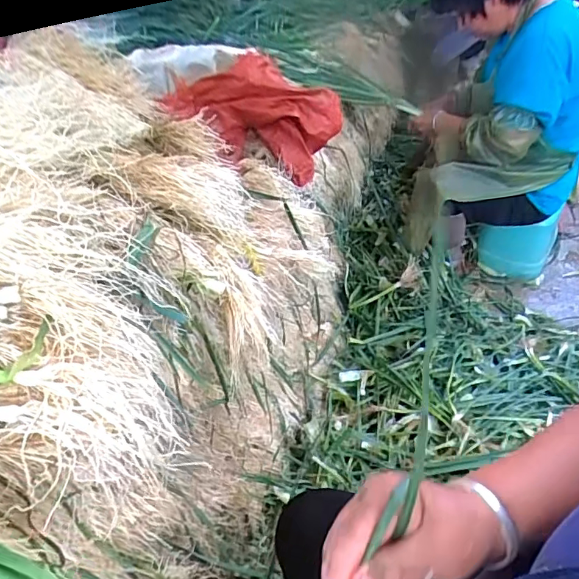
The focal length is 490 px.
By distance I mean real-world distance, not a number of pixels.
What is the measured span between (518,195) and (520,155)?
0.497 feet

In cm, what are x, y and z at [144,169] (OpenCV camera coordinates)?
(-16.7, -13.9, 56.5)

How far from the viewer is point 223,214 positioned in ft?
2.033

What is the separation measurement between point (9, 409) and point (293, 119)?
710mm

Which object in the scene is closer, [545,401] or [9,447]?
[9,447]

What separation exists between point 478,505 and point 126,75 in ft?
2.725

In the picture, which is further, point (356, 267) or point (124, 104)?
point (356, 267)

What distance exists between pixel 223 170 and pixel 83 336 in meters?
0.347

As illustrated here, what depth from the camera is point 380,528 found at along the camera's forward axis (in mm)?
282

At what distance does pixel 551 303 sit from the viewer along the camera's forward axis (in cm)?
161.7

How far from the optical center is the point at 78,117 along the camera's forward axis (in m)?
0.520

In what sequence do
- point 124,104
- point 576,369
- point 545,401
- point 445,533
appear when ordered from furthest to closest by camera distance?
1. point 576,369
2. point 545,401
3. point 124,104
4. point 445,533

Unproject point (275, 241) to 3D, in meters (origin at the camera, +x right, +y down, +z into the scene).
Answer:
(-0.023, -0.081, 0.818)

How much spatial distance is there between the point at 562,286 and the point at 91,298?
66.50 inches

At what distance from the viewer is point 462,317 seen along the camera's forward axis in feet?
4.915

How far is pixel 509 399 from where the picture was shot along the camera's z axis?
1.141 m

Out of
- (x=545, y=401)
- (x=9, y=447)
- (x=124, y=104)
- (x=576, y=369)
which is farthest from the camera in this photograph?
(x=576, y=369)

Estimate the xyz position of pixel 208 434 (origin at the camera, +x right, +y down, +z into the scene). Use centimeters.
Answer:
(-12.6, 22.7, 76.4)

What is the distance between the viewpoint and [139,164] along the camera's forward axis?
1.845ft

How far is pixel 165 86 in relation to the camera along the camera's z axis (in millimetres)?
967

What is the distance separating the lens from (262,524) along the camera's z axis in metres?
0.948

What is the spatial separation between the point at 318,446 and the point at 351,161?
100.3 cm

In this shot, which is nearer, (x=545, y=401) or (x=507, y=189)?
(x=545, y=401)
